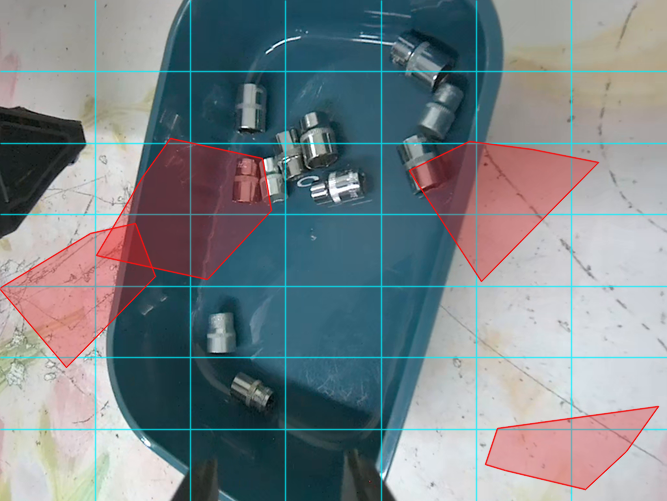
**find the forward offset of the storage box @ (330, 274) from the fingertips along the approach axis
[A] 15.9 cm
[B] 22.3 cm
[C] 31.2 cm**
[A]

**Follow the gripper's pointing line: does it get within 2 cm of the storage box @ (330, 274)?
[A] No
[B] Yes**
[A]

